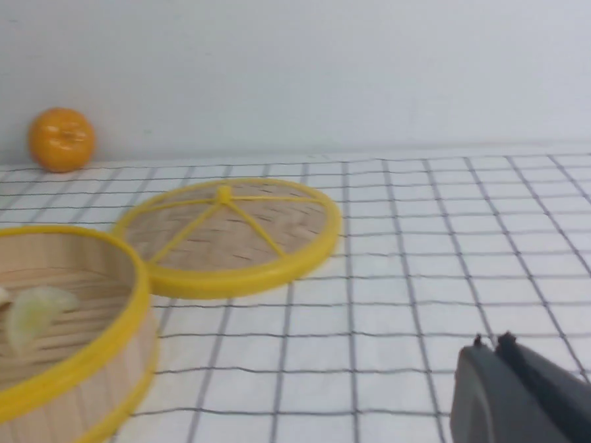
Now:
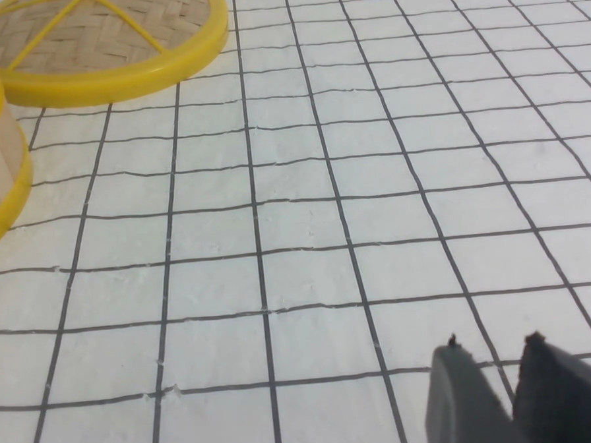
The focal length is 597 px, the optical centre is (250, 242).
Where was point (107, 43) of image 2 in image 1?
[232, 245]
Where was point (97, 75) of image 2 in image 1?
[221, 274]
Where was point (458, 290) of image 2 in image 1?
out of view
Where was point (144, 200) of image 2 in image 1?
[253, 397]
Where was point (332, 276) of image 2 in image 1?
out of view
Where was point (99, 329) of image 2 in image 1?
out of view
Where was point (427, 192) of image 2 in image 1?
hidden
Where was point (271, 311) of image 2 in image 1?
out of view
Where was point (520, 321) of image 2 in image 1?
out of view
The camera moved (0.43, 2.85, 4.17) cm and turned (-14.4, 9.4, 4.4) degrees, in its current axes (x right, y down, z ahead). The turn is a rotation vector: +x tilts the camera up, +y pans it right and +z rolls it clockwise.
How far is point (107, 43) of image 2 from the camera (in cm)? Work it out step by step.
In image 1: (232, 245)
Lens distortion: small
With the camera's turn undone = (232, 245) rotated by (14.4, -9.4, -4.4) degrees = (124, 96)
Parallax in y = 96 - 43 = 53 px
Pixels from centre = 96 - 242 = -146 px
Depth = (focal length * move down - pixels from centre * move ahead) / parallax = (597 * 2.85 - (-146) * 4.17) / 53 = (1701.45 - (-608.82)) / 53 = 2310.27 / 53 = 43.6 cm
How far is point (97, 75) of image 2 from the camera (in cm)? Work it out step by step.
In image 1: (221, 274)
Lens distortion: small
With the camera's turn undone = (221, 274) rotated by (14.4, -9.4, -4.4) degrees = (116, 127)
Parallax in y = 127 - 75 = 52 px
Pixels from centre = 127 - 242 = -115 px
Depth = (focal length * move down - pixels from centre * move ahead) / parallax = (597 * 2.85 - (-115) * 4.17) / 52 = (1701.45 - (-479.55)) / 52 = 2181 / 52 = 41.9 cm
